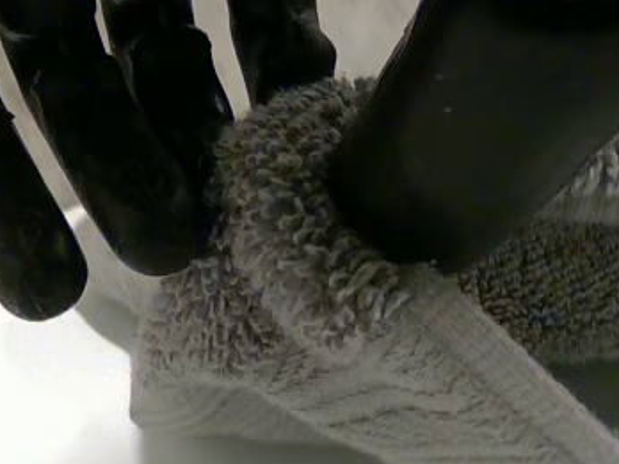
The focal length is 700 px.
In this image, the depth of point [36, 411] is roughly 29.7 centimeters.
Along the camera's viewing axis, point [136, 436] is 26.1 centimeters out.
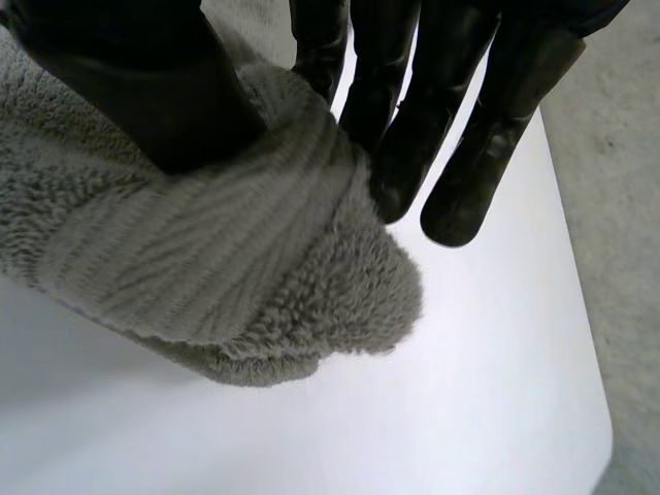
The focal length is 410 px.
In this image, the depth of point [418, 116] is roughly 11.8 centimeters.
Along the camera's viewing axis, point [594, 72] is 57.6 centimeters out.
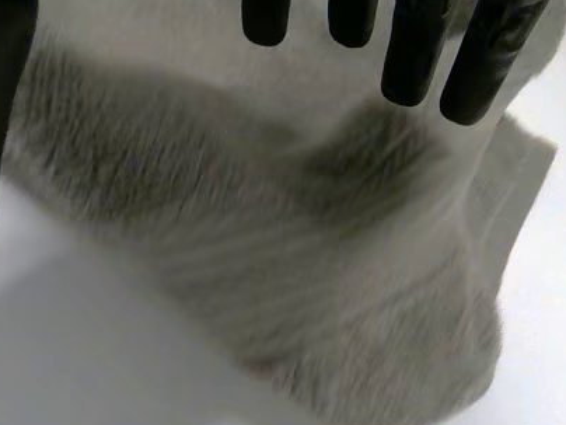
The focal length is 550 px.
In this image, the depth of point [175, 366] is roughly 16.2 centimeters.
Along the camera's viewing axis, point [505, 314] is 24.8 centimeters out.
